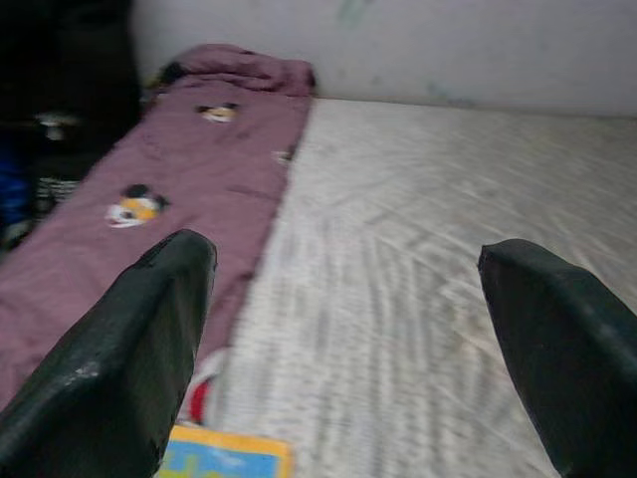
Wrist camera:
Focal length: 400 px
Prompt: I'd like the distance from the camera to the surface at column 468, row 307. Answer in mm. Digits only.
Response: 624

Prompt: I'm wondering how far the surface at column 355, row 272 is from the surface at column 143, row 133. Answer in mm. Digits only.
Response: 651

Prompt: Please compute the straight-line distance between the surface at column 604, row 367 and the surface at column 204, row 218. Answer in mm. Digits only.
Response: 724

